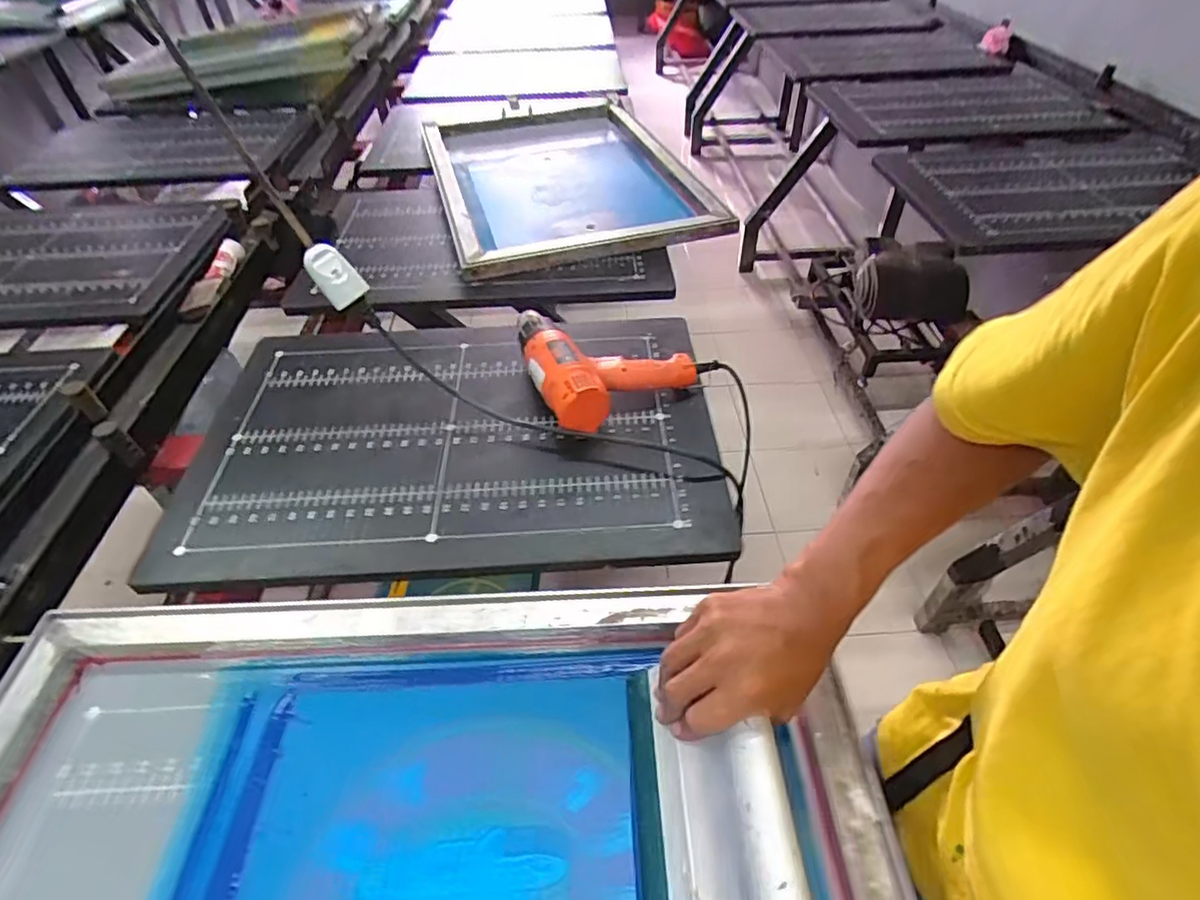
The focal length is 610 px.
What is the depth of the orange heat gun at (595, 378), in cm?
75.7
